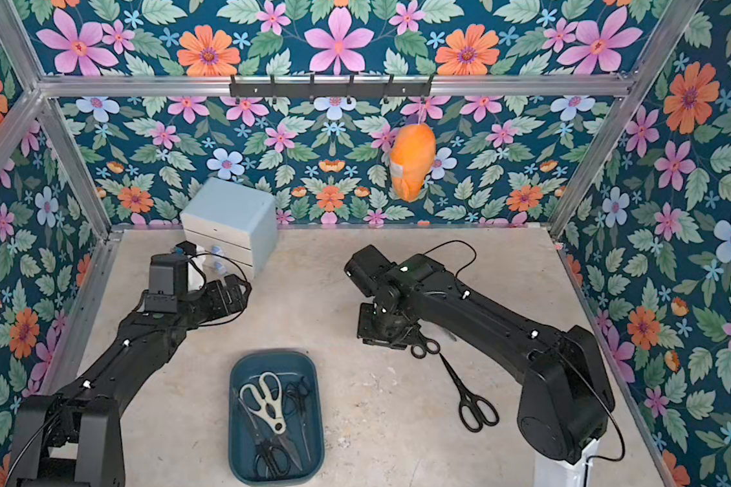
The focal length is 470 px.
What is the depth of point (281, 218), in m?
1.25
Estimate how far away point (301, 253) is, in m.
1.16
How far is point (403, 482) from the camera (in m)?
0.84
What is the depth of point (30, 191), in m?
0.97
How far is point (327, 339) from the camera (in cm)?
102.6
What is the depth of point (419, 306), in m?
0.63
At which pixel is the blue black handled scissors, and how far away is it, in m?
(265, 462), 0.846 m
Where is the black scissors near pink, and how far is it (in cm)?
(300, 389), 93.4 cm
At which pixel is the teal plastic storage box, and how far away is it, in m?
(242, 366), 0.910 m
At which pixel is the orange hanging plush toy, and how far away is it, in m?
(413, 162), 0.988 m
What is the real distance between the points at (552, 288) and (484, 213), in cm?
25.5
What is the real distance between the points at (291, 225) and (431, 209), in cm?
36.8
